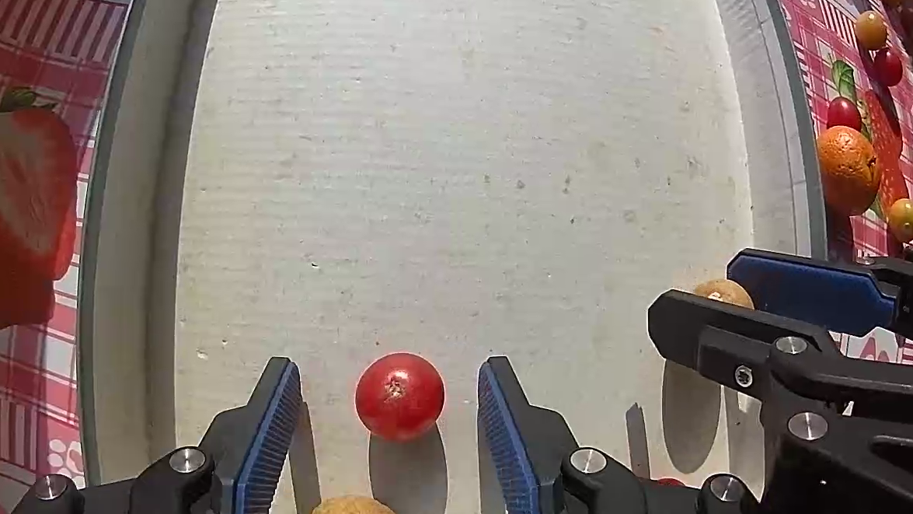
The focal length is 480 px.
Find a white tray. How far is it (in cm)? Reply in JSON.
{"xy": [454, 80], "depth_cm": 13.7}
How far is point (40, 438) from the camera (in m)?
0.122
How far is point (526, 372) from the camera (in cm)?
12.9
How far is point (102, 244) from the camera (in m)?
0.102
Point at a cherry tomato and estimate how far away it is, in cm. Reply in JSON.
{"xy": [399, 400], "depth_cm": 10.7}
